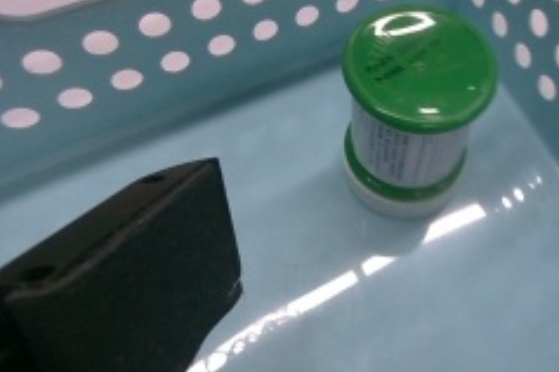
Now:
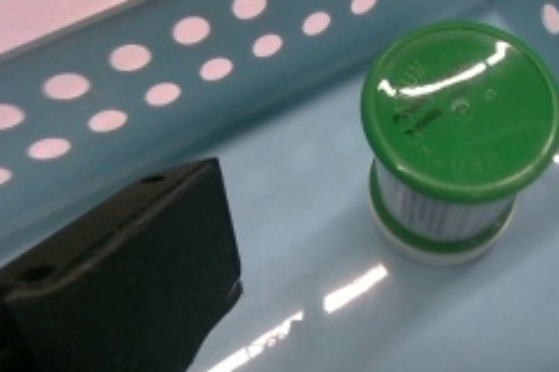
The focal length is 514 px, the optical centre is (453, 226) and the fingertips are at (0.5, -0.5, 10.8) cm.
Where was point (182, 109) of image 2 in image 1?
[190, 77]
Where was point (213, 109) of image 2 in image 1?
[216, 80]
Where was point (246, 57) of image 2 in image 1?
[247, 38]
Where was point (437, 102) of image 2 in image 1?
[401, 60]
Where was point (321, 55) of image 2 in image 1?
[308, 45]
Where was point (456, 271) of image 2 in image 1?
[416, 225]
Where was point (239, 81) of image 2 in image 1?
[239, 58]
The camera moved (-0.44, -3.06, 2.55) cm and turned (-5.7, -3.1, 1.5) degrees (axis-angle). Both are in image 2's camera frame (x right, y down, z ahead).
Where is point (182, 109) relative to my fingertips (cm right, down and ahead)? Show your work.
Same point in image 1: (190, 77)
Lens distortion: small
With the camera's turn undone = (190, 77) rotated by (5.7, 3.1, -1.5) degrees = (212, 31)
Parallax in y = 31 - 109 = -78 px
Pixels from centre = 31 - 226 = -195 px
Depth = (focal length · move down - pixels from centre · move ahead) / parallax = (514 · (-3.06) - (-195) · 2.55) / (-78) = (-1572.84 - (-497.25)) / (-78) = -1075.59 / (-78) = 13.8 cm
Right of the camera = (x - centre x) · depth / focal length = (182 - 453) · 13.8 / 514 = -7.3 cm
Down from the camera = (y - centre y) · depth / focal length = (109 - 226) · 13.8 / 514 = -3.1 cm
Offset = (right, down, depth) - fingertips = (-7.3, -3.1, 13.8) - (0.5, -0.5, 10.8) = (-7.8, -2.6, 3.0) cm
Is that point where the fingertips would close? no
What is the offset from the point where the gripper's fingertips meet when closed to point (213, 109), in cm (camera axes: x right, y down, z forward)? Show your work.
Same point in image 1: (216, 80)
Lens distortion: small
With the camera's turn undone = (216, 80) rotated by (5.7, 3.1, -1.5) degrees = (237, 33)
Parallax in y = 33 - 109 = -76 px
Pixels from centre = 33 - 226 = -193 px
Depth = (focal length · move down - pixels from centre · move ahead) / parallax = (514 · (-3.06) - (-193) · 2.55) / (-76) = (-1572.84 - (-492.15)) / (-76) = -1080.69 / (-76) = 14.2 cm
Right of the camera = (x - centre x) · depth / focal length = (213 - 453) · 14.2 / 514 = -6.6 cm
Down from the camera = (y - centre y) · depth / focal length = (109 - 226) · 14.2 / 514 = -3.2 cm
Offset = (right, down, depth) - fingertips = (-6.6, -3.2, 14.2) - (0.5, -0.5, 10.8) = (-7.1, -2.7, 3.4) cm
Is that point where the fingertips would close? no
